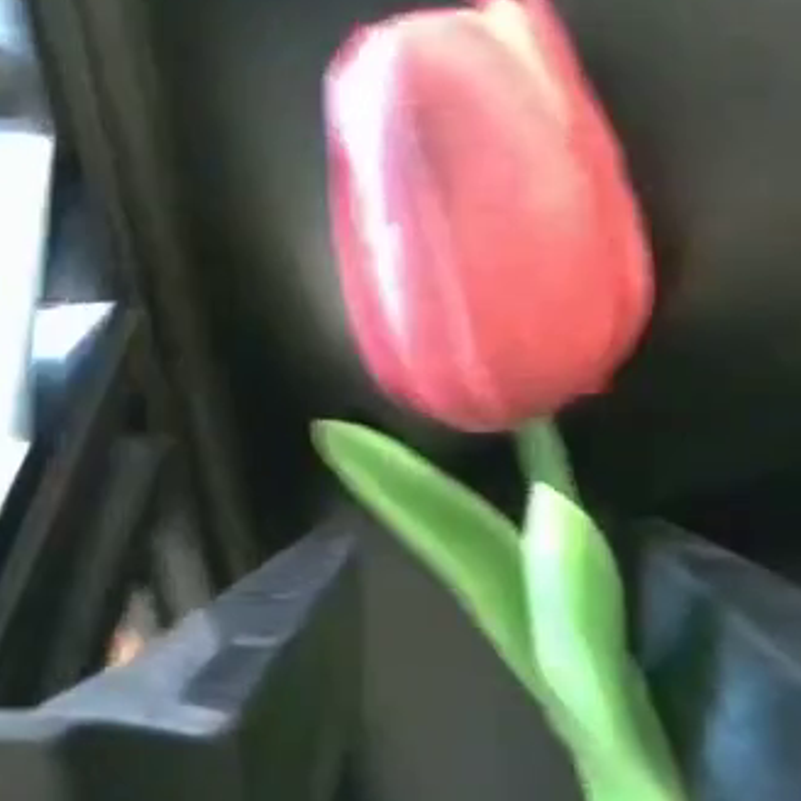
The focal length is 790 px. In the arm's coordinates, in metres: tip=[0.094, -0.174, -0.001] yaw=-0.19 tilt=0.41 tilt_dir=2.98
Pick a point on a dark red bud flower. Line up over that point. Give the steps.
Dark red bud flower: at (487, 221)
Where the gripper would land: (497, 548)
Error right in the image: about 0.002 m
Error up in the image: about 0.045 m
Image right, in the arm's axes = (cos(yaw), sin(yaw)) = (cos(-0.19), sin(-0.19)) = (0.982, -0.189)
Image up, in the arm's axes = (-sin(yaw), cos(yaw)) = (0.189, 0.982)
Move = error right * image right + error up * image up = 0.002 * (0.982, -0.189) + 0.045 * (0.189, 0.982) = (0.010, 0.044) m
New position = tip + move = (0.094, -0.174) + (0.010, 0.044) = (0.104, -0.130) m
Distance to move = sqrt(0.010^2 + 0.044^2) = 0.045 m
Lined up before moving (within 0.02 m)? 0.045 >= 0.02, so no
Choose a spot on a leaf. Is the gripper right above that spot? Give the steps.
Leaf: at (431, 514)
Where the gripper would land: (497, 548)
Error right in the image: about -0.010 m
Error up in the image: about 0.003 m
Image right, in the arm's axes = (cos(yaw), sin(yaw)) = (cos(-0.19), sin(-0.19)) = (0.982, -0.189)
Image up, in the arm's axes = (-sin(yaw), cos(yaw)) = (0.189, 0.982)
Move = error right * image right + error up * image up = -0.010 * (0.982, -0.189) + 0.003 * (0.189, 0.982) = (-0.009, 0.005) m
New position = tip + move = (0.094, -0.174) + (-0.009, 0.005) = (0.085, -0.169) m
Distance to move = sqrt((-0.009)^2 + 0.005^2) = 0.010 m
Lined up (within 0.02 m)? 0.010 < 0.02, so yes
